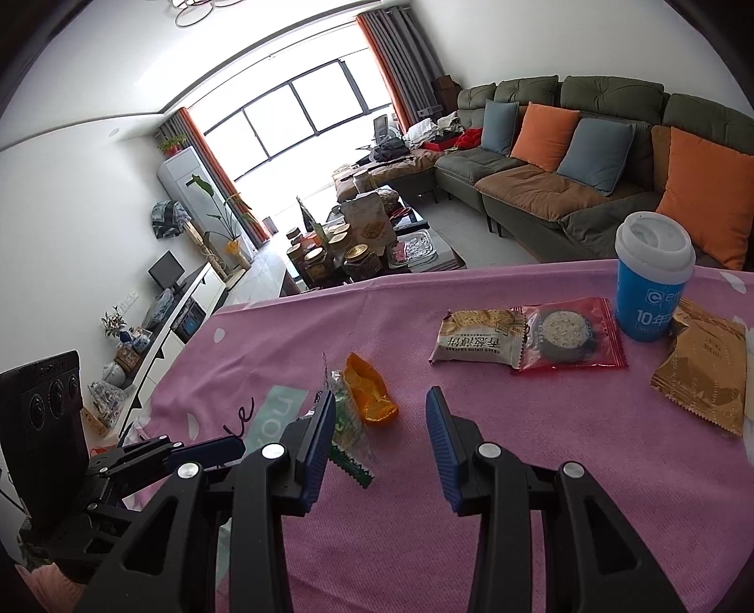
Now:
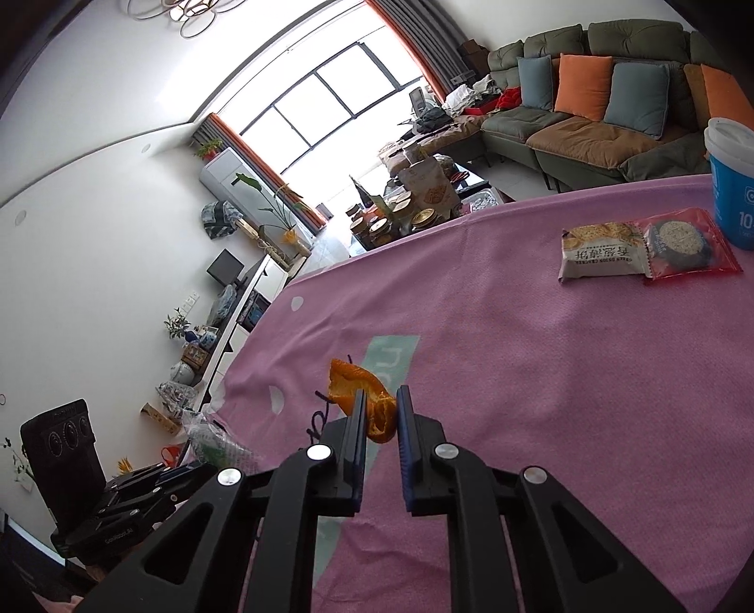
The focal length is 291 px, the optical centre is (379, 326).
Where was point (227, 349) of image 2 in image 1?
[159, 355]
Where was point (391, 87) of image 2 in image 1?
[359, 110]
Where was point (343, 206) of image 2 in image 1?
[287, 225]
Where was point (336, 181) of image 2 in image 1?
[286, 196]
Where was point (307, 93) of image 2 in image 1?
[277, 102]
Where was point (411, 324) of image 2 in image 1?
[304, 379]
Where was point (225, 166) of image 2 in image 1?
[183, 165]
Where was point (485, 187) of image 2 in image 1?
[423, 227]
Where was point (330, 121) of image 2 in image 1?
[293, 134]
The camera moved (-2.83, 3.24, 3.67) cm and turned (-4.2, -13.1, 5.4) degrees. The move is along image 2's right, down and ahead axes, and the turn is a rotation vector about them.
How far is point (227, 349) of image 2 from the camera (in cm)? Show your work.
Same point in image 1: (159, 355)
Lens distortion: too large to triangulate
Depth ≈ 186.3 cm
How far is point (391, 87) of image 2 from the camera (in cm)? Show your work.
Same point in image 1: (359, 110)
Lens distortion: too large to triangulate
Depth ≈ 340.8 cm
